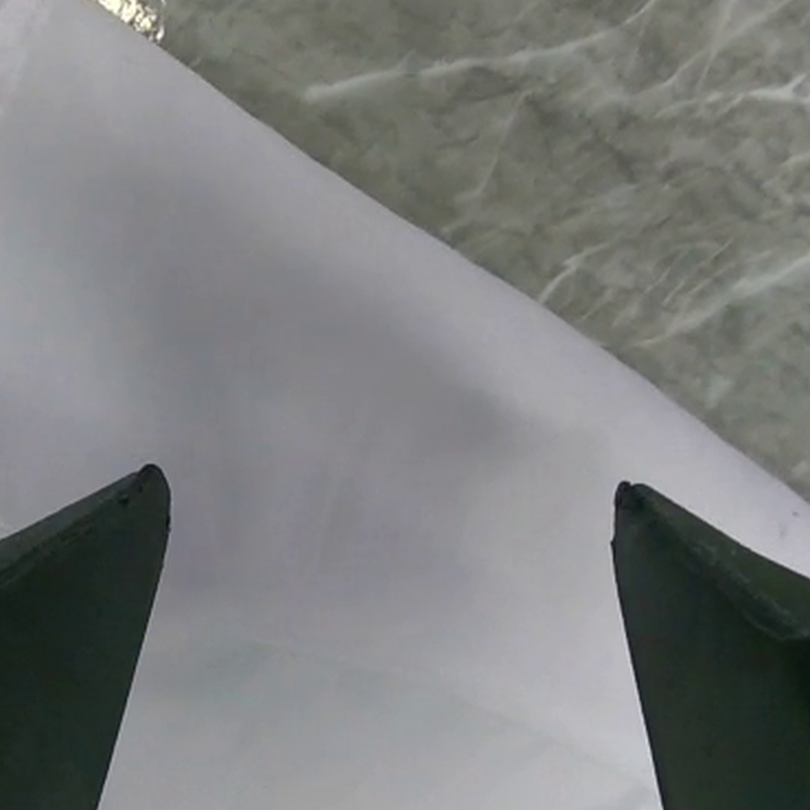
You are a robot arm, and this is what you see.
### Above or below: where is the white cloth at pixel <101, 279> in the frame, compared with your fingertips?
above

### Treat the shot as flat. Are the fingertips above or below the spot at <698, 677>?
above

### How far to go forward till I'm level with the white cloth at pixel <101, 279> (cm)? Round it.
6

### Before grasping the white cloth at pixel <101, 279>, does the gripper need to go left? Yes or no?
yes

